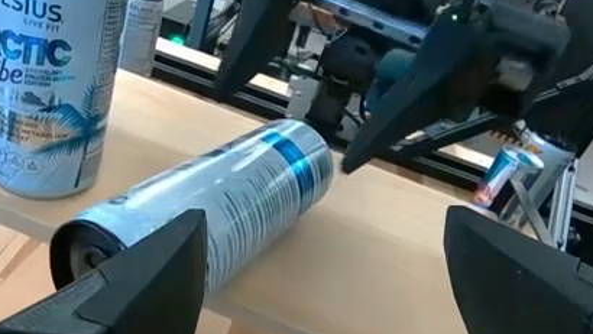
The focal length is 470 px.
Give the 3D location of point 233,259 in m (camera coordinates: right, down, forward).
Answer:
(-0.028, 0.041, 0.210)

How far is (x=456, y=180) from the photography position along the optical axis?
772 millimetres

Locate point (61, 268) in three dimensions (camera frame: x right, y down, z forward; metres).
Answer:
(-0.093, 0.040, 0.182)

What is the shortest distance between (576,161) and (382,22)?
2.007 feet

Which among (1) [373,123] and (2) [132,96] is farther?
(2) [132,96]

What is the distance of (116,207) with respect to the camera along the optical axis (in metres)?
0.176

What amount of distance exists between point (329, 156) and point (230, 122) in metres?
0.131

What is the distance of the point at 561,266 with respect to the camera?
0.248 ft

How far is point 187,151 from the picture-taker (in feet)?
1.071

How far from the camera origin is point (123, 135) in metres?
0.316

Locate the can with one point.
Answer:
[204,200]

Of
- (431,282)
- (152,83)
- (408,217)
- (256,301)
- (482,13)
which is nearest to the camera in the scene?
(482,13)

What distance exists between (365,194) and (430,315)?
11.3 centimetres

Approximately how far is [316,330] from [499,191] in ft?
1.427

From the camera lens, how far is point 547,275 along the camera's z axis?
73 mm

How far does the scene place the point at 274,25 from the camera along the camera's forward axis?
249 mm

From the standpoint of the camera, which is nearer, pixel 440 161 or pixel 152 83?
pixel 152 83

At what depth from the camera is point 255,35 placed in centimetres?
23.4
